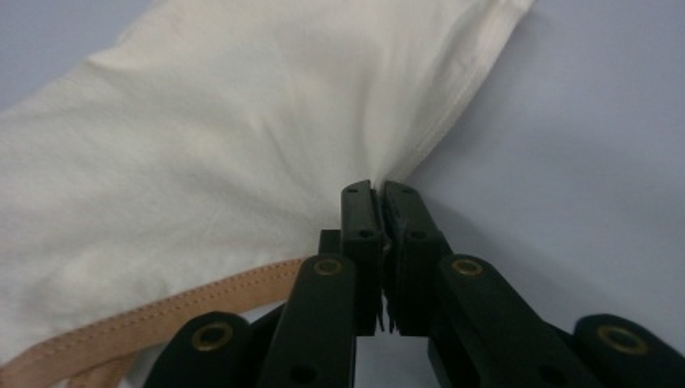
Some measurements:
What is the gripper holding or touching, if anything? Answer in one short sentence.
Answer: It is pinching the edge of a cream-coloured piece of fabric.
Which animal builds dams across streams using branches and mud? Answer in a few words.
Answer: The beaver
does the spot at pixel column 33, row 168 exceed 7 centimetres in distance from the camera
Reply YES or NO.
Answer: YES
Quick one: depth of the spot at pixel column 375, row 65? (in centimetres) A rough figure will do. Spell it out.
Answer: twelve centimetres
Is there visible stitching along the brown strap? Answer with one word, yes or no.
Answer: Yes
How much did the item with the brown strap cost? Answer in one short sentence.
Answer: The photo doesn't show its price, so I can't tell.
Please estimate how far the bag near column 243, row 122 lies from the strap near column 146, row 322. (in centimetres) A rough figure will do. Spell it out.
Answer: seven centimetres
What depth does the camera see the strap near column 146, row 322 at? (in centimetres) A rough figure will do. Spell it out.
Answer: ten centimetres
